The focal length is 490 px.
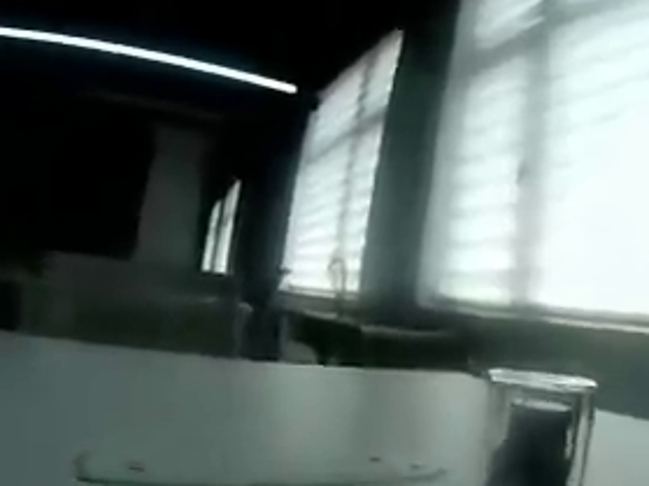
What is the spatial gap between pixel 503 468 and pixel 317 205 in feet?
12.821

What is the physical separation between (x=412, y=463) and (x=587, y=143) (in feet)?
4.691

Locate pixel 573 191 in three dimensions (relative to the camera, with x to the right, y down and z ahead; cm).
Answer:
(80.4, -18.6, 149.1)

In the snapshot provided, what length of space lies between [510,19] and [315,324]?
65.25 inches

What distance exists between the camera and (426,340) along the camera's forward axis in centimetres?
179.6

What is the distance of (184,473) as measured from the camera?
1.061 ft

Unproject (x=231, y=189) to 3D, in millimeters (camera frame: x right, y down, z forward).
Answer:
(-1016, -576, 5295)

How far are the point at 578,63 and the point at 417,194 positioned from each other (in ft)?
3.560

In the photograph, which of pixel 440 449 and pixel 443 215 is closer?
pixel 440 449

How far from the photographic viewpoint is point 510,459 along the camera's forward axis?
3.91 inches

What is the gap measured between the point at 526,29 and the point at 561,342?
1390mm

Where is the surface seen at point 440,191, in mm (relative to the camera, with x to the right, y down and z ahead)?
(536, -243, 2286)

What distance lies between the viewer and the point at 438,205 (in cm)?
227.9

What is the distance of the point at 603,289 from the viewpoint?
50.92 inches

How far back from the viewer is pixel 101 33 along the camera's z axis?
321.9 centimetres

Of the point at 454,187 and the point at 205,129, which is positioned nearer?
the point at 454,187

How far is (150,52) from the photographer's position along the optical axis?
3.527m

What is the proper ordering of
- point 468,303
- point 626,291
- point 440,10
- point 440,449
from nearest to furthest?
point 440,449
point 626,291
point 468,303
point 440,10

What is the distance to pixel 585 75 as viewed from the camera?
5.035ft

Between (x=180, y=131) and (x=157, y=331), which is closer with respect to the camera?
(x=157, y=331)

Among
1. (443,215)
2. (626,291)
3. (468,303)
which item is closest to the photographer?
(626,291)

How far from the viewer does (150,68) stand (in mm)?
4203

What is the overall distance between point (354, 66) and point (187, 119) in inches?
81.51
